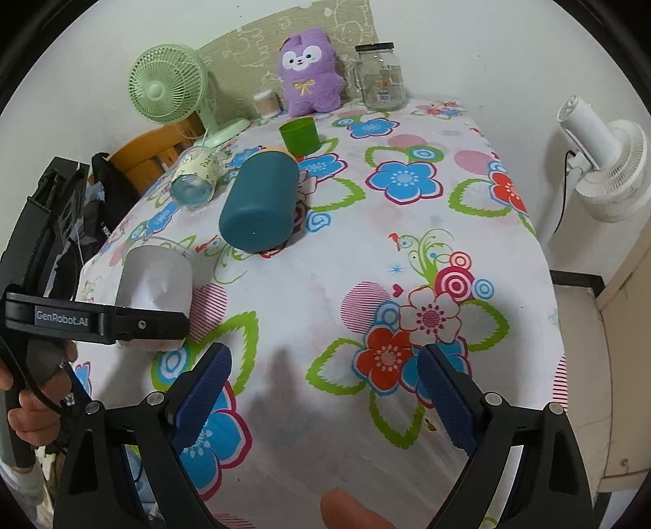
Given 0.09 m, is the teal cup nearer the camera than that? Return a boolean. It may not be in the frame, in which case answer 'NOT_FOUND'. false
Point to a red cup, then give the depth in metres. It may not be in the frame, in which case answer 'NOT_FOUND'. NOT_FOUND
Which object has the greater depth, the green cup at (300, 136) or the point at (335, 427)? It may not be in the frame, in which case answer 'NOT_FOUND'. the green cup at (300, 136)
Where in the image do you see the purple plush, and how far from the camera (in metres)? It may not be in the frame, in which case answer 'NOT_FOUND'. (311, 77), 0.394 m
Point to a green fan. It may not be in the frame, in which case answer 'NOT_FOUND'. (169, 88)
